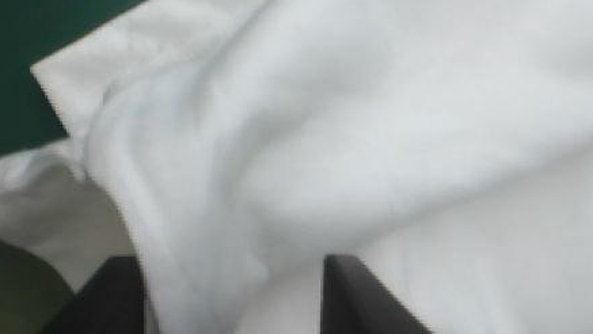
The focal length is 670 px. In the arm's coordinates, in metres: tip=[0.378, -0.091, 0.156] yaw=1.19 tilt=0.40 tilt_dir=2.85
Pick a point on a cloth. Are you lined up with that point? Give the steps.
Cloth: at (415, 84)
Spot straight below the gripper: (246, 247)
Gap right in the picture ≈ 0.050 m
Gap up in the picture ≈ 0.045 m
Picture right, in the arm's axes = (cos(yaw), sin(yaw)) = (cos(1.19), sin(1.19)) = (0.372, 0.928)
Picture up, in the arm's axes = (-sin(yaw), cos(yaw)) = (-0.928, 0.372)
Move = gap right × picture right + gap up × picture up = 0.050 × (0.372, 0.928) + 0.045 × (-0.928, 0.372) = (-0.023, 0.063) m
Goal = tip + move = (0.378, -0.091) + (-0.023, 0.063) = (0.355, -0.028) m
Length of the move = √((-0.023)² + 0.063²) = 0.067 m
Lined up (within 0.02 m)? 0.067 ≥ 0.02, so no
